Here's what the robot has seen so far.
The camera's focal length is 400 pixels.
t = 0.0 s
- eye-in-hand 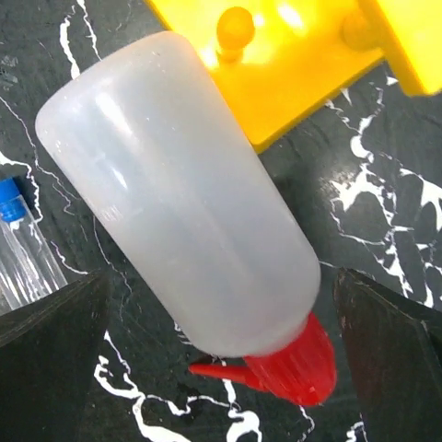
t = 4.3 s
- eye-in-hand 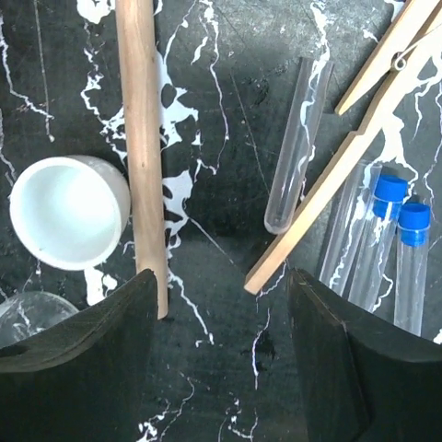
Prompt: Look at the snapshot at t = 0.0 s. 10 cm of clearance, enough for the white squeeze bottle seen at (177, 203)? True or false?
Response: True.

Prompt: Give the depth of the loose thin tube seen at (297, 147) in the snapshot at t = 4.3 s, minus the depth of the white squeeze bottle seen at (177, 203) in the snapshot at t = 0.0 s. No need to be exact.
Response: 6 cm.

